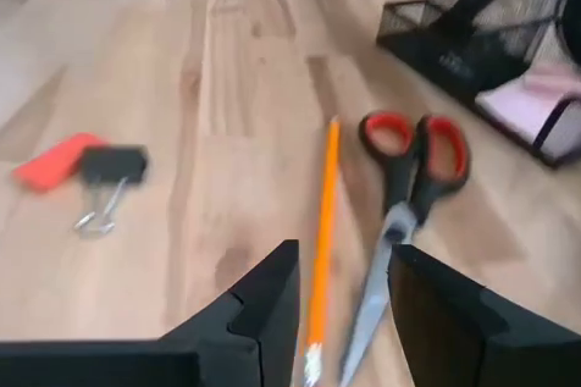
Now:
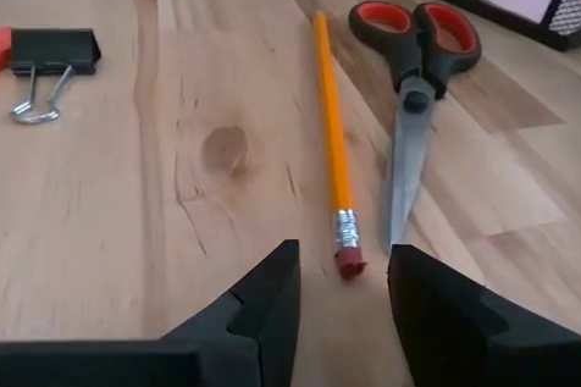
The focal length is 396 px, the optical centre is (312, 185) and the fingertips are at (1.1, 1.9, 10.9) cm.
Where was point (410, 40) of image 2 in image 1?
[407, 159]
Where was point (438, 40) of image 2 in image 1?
[432, 162]
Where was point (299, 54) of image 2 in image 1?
[309, 166]
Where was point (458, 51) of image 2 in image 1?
[447, 176]
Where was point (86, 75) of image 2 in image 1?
[136, 182]
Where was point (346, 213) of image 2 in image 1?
[314, 348]
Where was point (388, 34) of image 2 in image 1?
[387, 154]
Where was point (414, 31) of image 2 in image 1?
[412, 148]
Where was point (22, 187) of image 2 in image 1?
[81, 299]
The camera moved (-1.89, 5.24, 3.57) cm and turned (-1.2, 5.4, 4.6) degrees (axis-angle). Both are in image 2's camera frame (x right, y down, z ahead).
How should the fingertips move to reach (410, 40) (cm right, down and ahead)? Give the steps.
In image 1: (407, 159)
Lens distortion: small
With the camera's turn undone = (407, 159) rotated by (1.2, -5.4, -4.6) degrees = (366, 145)
Disparity in y = 145 − 40 = 105 px
Pixels from centre = 145 − 185 = -40 px
Depth = (focal length × move down − pixels from centre × move ahead) ÷ disparity = (396 × 5.24 − (-40) × 3.57) ÷ 105 = (2075.04 − (-142.8)) ÷ 105 = 2217.84 ÷ 105 = 21.1 cm
Right of the camera = (x − centre x) × depth ÷ focal length = (410 − 312) × 21.1 ÷ 396 = 5.2 cm
Down from the camera = (y − centre y) × depth ÷ focal length = (40 − 185) × 21.1 ÷ 396 = -7.7 cm
Offset = (right, down, depth) − fingertips = (5.2, -7.7, 21.1) − (1.1, 1.9, 10.9) = (4.1, -9.6, 10.2) cm
Between the fingers? no
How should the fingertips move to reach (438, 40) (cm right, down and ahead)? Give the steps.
In image 1: (432, 162)
Lens distortion: small
With the camera's turn undone = (432, 162) rotated by (1.2, -5.4, -4.6) degrees = (390, 146)
Disparity in y = 146 − 40 = 106 px
Pixels from centre = 146 − 185 = -39 px
Depth = (focal length × move down − pixels from centre × move ahead) ÷ disparity = (396 × 5.24 − (-39) × 3.57) ÷ 106 = (2075.04 − (-139.23)) ÷ 106 = 2214.27 ÷ 106 = 20.9 cm
Right of the camera = (x − centre x) × depth ÷ focal length = (438 − 312) × 20.9 ÷ 396 = 6.6 cm
Down from the camera = (y − centre y) × depth ÷ focal length = (40 − 185) × 20.9 ÷ 396 = -7.7 cm
Offset = (right, down, depth) − fingertips = (6.6, -7.7, 20.9) − (1.1, 1.9, 10.9) = (5.5, -9.6, 10.0) cm
Between the fingers? no
